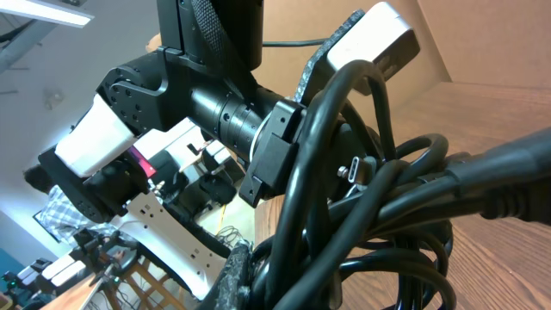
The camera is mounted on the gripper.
- distance camera to the spot at pixel 156,65: 0.2 m
- closest to lens, the spot at pixel 43,14 or the spot at pixel 139,130: the spot at pixel 139,130
- camera proximity the spot at pixel 57,290 vs the spot at pixel 239,219: the spot at pixel 57,290
- the spot at pixel 26,57 camera range: 3.3 m
- the spot at pixel 151,151 distance to camera: 3.5 m
- true distance the spot at pixel 139,130 to the spot at pixel 151,151: 3.6 m
- real distance the spot at pixel 156,65 to the spot at pixel 43,14: 3.2 m
